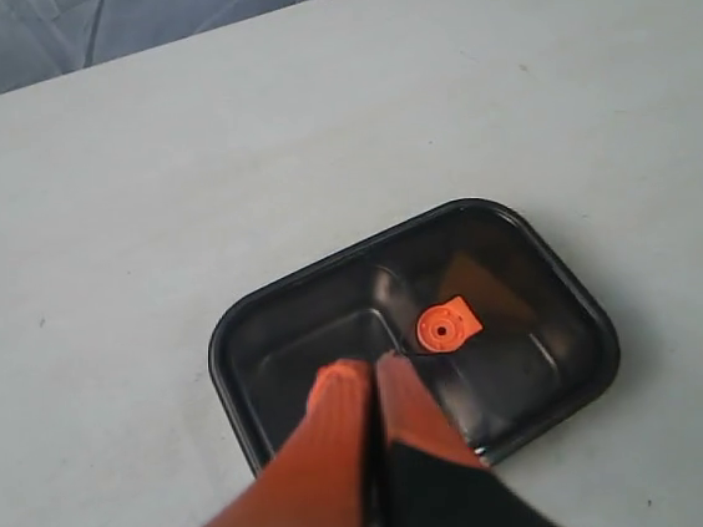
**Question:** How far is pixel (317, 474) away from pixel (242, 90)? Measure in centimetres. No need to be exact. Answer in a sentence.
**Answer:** The actual distance between pixel (317, 474) and pixel (242, 90) is close to 52 centimetres.

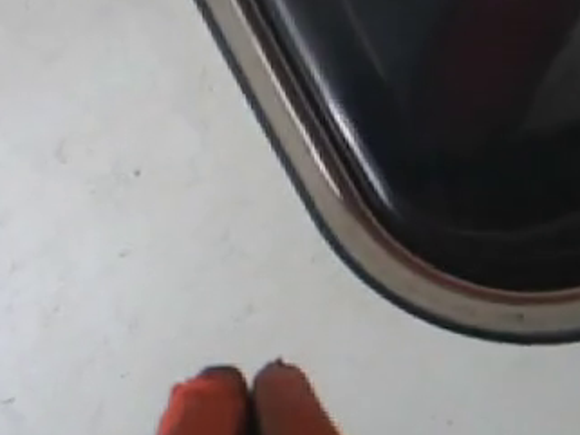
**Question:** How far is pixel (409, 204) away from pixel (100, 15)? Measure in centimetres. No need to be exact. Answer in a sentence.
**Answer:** The actual distance between pixel (409, 204) and pixel (100, 15) is close to 9 centimetres.

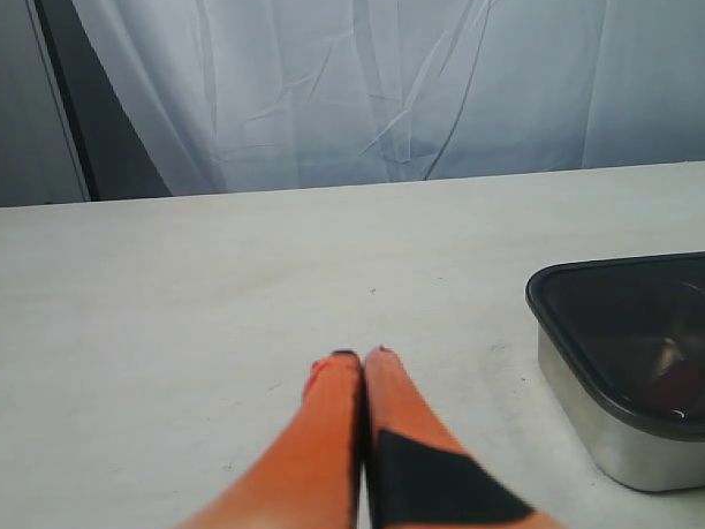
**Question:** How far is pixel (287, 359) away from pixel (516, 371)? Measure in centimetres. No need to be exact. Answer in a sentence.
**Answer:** The actual distance between pixel (287, 359) and pixel (516, 371) is close to 17 centimetres.

